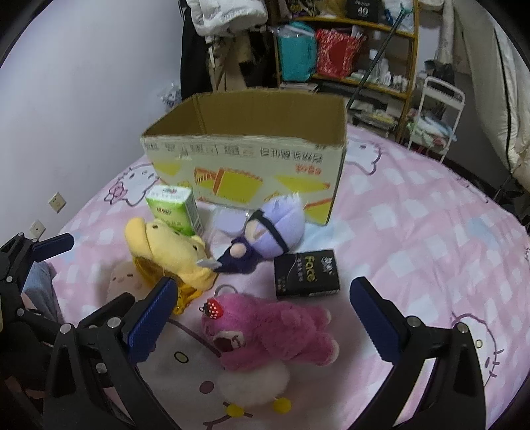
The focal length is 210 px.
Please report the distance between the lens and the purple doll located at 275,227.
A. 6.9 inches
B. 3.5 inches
A. 6.9 inches

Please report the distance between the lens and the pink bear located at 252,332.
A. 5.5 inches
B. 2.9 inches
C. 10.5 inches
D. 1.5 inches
A. 5.5 inches

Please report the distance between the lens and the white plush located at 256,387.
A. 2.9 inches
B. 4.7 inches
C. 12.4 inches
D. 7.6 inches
B. 4.7 inches

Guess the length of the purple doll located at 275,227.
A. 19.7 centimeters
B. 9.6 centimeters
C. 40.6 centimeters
B. 9.6 centimeters

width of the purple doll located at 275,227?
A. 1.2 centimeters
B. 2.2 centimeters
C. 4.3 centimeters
C. 4.3 centimeters

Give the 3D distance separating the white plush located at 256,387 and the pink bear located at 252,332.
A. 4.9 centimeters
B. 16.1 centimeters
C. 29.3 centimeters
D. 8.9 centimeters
A. 4.9 centimeters

